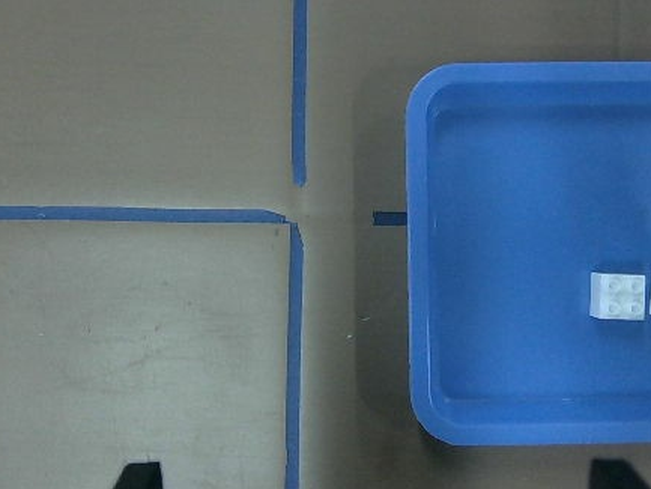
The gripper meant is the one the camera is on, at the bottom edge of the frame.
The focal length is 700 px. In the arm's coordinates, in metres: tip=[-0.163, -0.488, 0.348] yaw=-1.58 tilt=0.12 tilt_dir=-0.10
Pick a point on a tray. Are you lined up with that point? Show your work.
Tray: at (517, 352)
Going straight down, the gripper lands at: (337, 302)
Gap right in the picture ≈ 0.132 m
Gap up in the picture ≈ -0.038 m
Picture right, in the arm's axes = (cos(yaw), sin(yaw)) = (cos(-1.58), sin(-1.58)) = (-0.009, -1.000)
Picture up, in the arm's axes = (-sin(yaw), cos(yaw)) = (1.000, -0.009)
Move = gap right * picture right + gap up * picture up = 0.132 * (-0.009, -1.000) + (-0.038) * (1.000, -0.009) = (-0.039, -0.132) m
Goal = tip + move = (-0.163, -0.488) + (-0.039, -0.132) = (-0.202, -0.620) m
Length of the move = sqrt((-0.039)^2 + (-0.132)^2) = 0.138 m
Lined up (within 0.02 m)? 0.138 >= 0.02, so no
